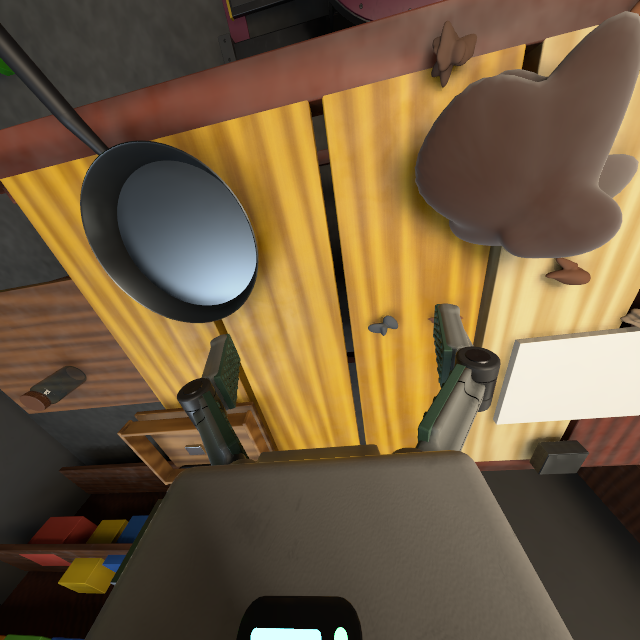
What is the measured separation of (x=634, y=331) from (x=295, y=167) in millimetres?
605

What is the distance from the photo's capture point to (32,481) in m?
1.750

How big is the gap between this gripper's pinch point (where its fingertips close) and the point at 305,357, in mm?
303

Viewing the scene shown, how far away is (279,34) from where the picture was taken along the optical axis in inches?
27.65

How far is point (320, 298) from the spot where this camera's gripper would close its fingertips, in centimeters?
23.5

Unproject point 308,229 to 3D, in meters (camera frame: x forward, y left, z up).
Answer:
(0.335, 0.017, 0.135)

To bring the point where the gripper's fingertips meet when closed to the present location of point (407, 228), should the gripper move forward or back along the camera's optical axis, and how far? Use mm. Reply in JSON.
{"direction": "forward", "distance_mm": 170}

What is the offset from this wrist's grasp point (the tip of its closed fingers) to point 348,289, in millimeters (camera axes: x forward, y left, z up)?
(220, -41, 61)

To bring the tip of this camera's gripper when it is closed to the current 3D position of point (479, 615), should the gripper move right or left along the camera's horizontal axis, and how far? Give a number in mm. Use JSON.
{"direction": "right", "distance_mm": 16}

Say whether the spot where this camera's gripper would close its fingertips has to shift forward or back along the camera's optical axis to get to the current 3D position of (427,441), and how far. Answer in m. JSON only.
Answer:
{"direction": "back", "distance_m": 0.084}

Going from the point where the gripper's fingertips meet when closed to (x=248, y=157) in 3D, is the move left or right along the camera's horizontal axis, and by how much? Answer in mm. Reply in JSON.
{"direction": "left", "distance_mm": 101}

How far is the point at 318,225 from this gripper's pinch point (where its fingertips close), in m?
0.230

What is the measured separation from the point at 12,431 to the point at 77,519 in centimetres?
89.1

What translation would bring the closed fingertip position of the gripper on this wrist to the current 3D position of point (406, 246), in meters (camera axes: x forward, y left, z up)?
(0.182, -0.124, 0.121)

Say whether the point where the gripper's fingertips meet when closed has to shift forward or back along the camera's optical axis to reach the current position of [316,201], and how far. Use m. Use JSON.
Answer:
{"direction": "forward", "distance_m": 0.159}

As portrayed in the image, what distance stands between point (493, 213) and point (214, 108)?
1.177 feet

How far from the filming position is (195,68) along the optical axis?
30.59 inches

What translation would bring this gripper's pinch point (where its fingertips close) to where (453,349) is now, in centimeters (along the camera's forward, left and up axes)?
(-5.4, -5.5, -0.4)

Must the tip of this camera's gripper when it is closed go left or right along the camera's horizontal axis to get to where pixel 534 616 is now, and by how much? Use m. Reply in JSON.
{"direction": "right", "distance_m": 0.024}

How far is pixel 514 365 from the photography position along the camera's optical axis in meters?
0.419
